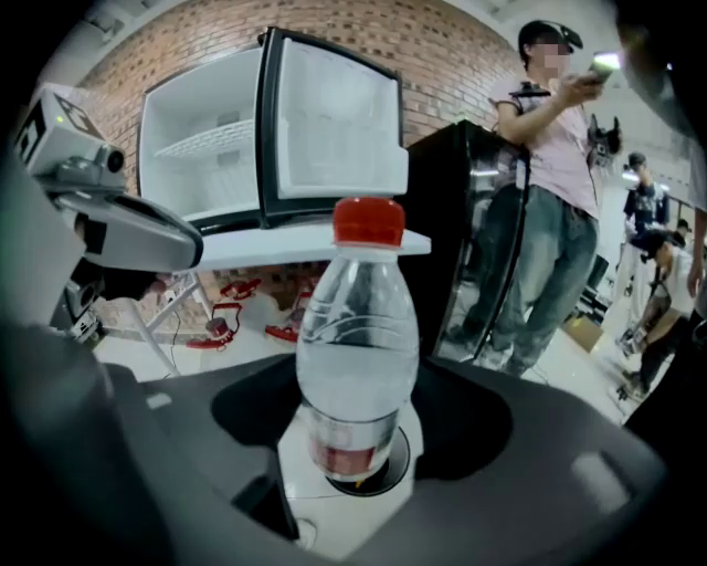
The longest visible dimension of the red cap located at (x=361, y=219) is 2.9cm.
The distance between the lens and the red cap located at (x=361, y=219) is 6.3cm.
